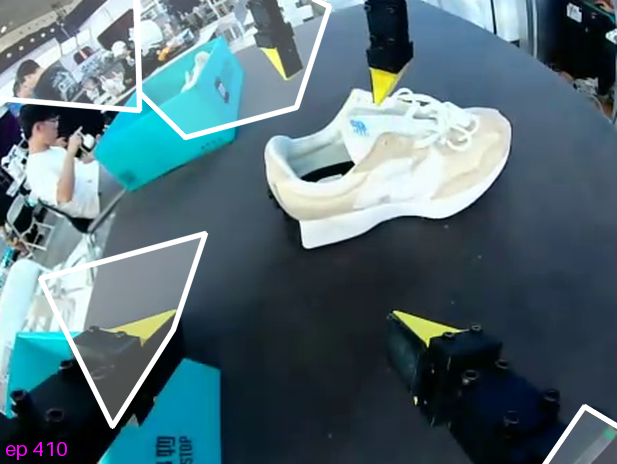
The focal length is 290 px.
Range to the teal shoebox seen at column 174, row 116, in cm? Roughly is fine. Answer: 45 centimetres.
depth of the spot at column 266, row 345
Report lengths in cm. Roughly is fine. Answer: 28 centimetres.
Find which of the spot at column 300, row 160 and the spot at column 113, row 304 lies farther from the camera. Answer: The spot at column 113, row 304.
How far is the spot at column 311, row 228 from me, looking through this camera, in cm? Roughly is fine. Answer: 31 centimetres.
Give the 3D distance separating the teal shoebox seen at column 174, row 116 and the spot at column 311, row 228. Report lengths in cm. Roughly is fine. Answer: 35 centimetres.
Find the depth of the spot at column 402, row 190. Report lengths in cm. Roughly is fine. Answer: 26 centimetres.
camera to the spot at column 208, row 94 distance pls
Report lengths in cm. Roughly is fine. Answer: 46 centimetres.
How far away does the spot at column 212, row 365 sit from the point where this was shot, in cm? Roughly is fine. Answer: 29 centimetres.
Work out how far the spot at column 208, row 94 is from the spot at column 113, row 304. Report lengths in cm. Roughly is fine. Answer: 41 centimetres.
